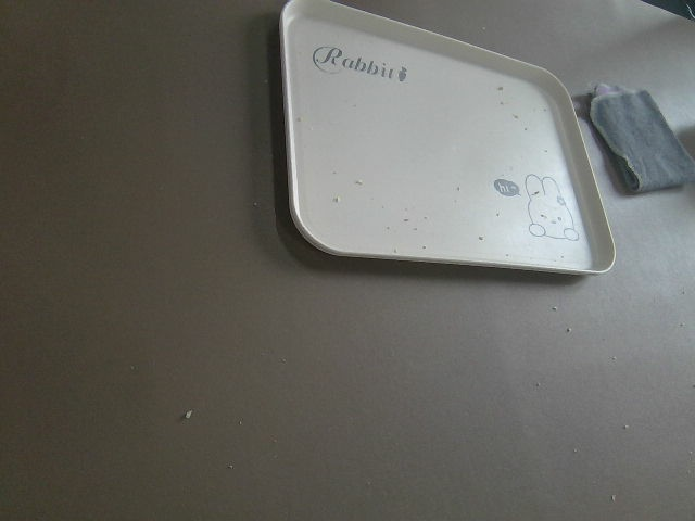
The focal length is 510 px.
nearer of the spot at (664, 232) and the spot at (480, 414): the spot at (480, 414)
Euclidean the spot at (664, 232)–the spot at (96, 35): 538 mm
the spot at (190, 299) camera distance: 289 mm
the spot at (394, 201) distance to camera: 377 mm
